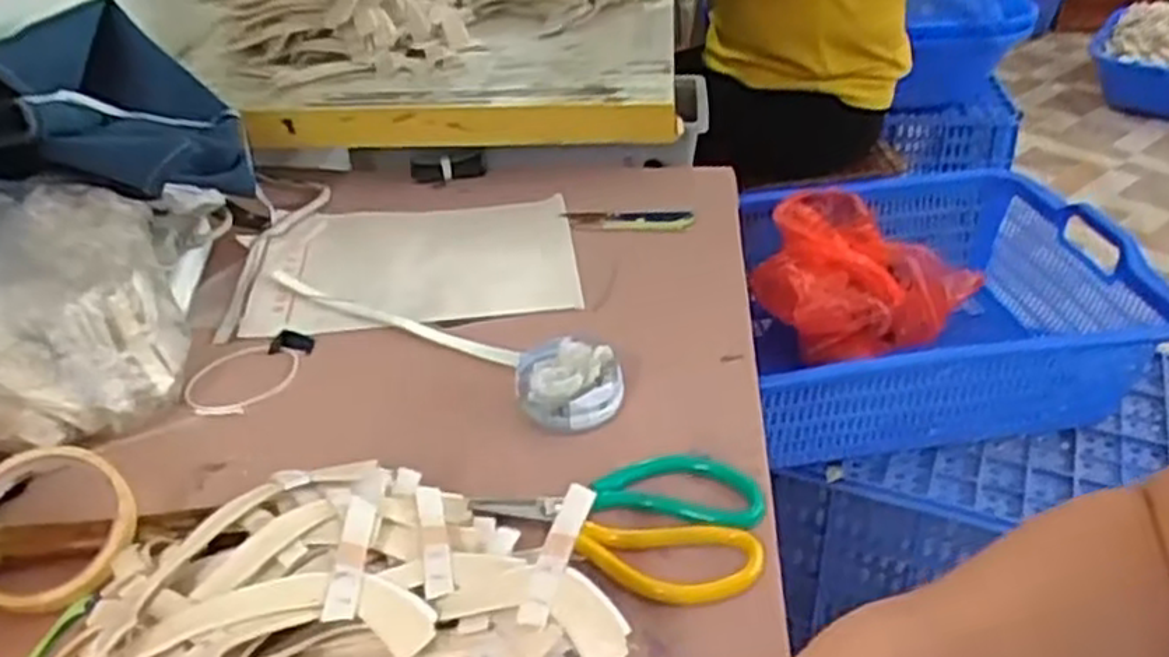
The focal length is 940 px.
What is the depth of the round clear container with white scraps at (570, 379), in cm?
62.4
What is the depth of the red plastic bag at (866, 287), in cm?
115.0
